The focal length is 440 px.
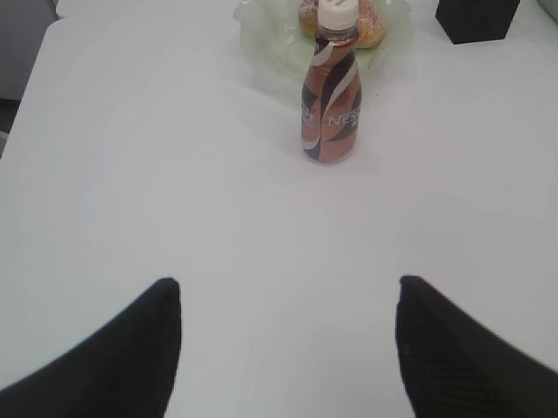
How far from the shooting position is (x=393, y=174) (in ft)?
1.48

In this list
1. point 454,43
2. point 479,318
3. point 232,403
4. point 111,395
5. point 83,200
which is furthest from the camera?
point 454,43

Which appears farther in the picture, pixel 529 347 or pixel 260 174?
pixel 260 174

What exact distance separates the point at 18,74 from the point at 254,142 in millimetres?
1398

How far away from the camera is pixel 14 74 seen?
4.980 feet

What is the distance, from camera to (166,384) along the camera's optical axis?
10.9 cm

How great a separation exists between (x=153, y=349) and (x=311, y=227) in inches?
12.64

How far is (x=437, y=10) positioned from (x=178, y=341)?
2.068 ft

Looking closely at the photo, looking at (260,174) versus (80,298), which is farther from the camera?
(260,174)

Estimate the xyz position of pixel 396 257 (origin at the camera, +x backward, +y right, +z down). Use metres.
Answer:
(-0.396, 0.103, 0.043)

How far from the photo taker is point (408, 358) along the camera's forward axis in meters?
0.11

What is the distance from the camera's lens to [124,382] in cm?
8.4

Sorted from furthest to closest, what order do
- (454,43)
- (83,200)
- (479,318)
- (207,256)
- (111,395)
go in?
(454,43)
(83,200)
(207,256)
(479,318)
(111,395)

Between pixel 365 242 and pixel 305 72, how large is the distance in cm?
25.0

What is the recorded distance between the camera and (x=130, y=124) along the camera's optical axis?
0.51 metres

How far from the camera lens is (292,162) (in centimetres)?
46.4

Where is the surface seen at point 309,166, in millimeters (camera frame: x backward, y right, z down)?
(-460, 32, -45)

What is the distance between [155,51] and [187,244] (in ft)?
1.03

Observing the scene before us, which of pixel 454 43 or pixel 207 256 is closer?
pixel 207 256

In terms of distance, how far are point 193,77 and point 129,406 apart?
0.52 metres

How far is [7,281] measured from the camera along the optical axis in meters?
0.39

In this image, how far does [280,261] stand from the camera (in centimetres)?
39.4

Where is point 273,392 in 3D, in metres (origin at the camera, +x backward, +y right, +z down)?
(-0.332, -0.004, 0.133)
